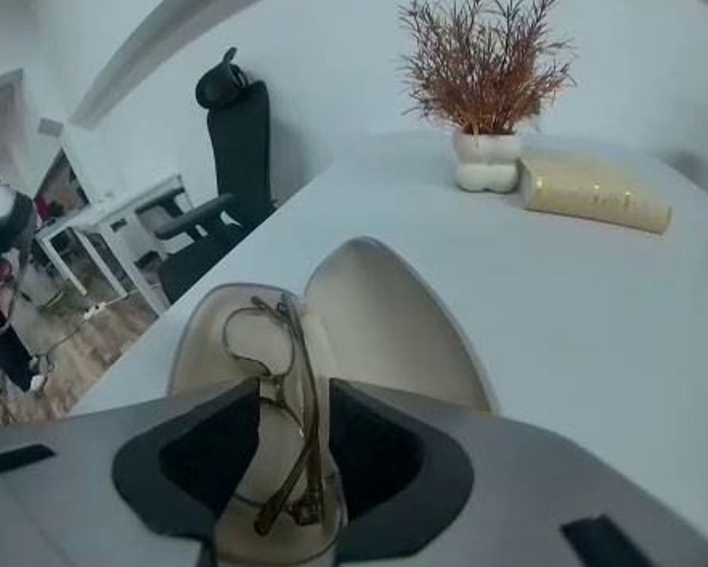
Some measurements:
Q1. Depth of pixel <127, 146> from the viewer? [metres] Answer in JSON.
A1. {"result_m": 1.033}

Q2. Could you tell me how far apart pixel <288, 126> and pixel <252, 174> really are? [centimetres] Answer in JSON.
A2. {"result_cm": 26.3}

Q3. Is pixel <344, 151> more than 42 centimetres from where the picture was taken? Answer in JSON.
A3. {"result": true}

